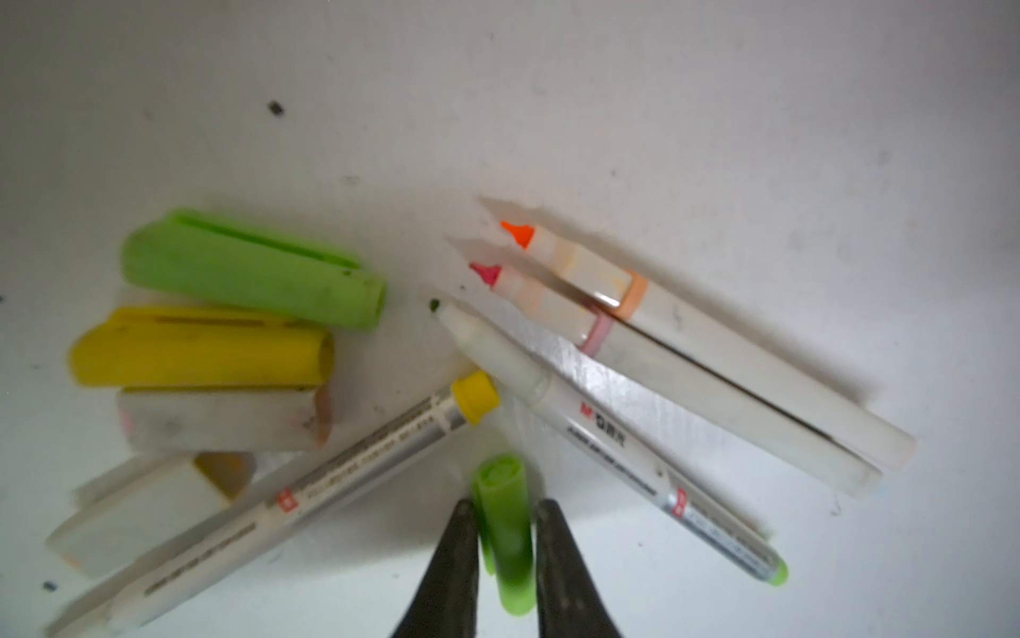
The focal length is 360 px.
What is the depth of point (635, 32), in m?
0.068
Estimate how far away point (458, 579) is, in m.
0.067
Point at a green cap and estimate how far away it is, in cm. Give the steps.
Location: (203, 255)
Edge pixels: (246, 307), (263, 229)
Size in pixels = sqrt((263 - 246)^2 + (307 - 229)^2) = 80 px
True size: about 1.4 cm
Depth = focal length * true size / size in pixels = 360 * 1.4 / 80 = 6.3 cm
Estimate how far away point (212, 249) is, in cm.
6.3
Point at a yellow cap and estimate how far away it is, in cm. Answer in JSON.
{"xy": [476, 395], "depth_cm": 7.9}
